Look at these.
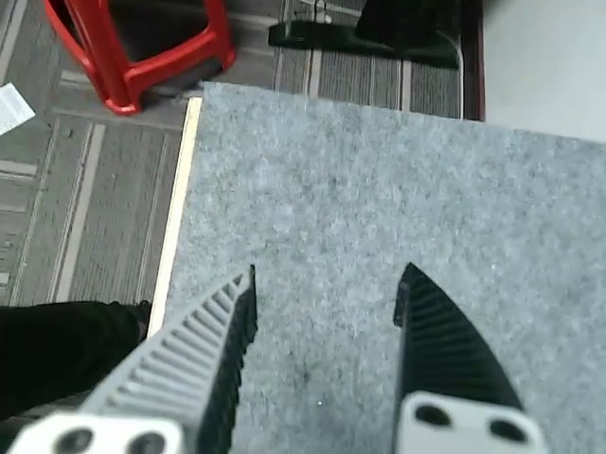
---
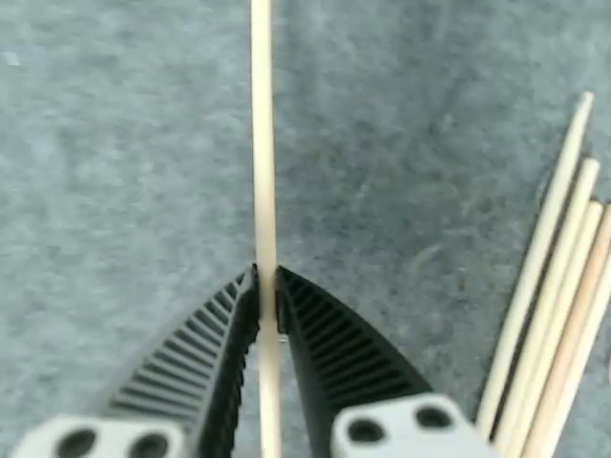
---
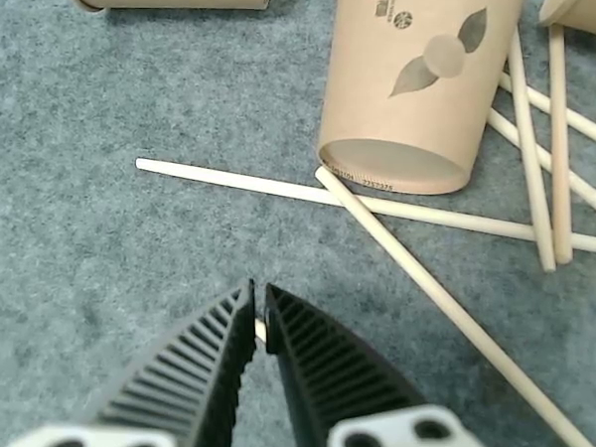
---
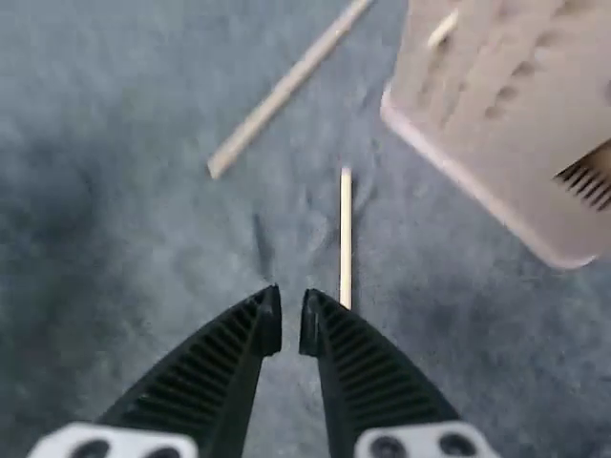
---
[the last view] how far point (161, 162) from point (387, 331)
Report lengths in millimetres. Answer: About 157 mm.
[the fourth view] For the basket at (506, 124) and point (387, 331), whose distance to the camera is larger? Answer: Point (387, 331).
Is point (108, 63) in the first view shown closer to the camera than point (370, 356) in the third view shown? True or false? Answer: False.
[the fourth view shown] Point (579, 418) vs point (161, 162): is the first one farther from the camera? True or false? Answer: False.
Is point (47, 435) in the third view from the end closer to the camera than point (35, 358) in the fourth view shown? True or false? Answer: True.
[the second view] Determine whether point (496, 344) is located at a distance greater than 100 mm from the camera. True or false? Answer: True.
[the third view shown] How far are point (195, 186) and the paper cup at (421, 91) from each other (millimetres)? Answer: About 96 mm.
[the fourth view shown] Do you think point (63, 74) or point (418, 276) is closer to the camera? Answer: Point (418, 276).
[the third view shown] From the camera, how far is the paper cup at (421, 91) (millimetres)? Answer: About 127 mm.
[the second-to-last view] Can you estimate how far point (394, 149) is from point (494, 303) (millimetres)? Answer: About 67 mm.
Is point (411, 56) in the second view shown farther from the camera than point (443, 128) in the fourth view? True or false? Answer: False.
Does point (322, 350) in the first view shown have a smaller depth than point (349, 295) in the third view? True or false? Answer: False.
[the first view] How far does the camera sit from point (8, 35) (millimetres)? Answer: About 1063 mm.
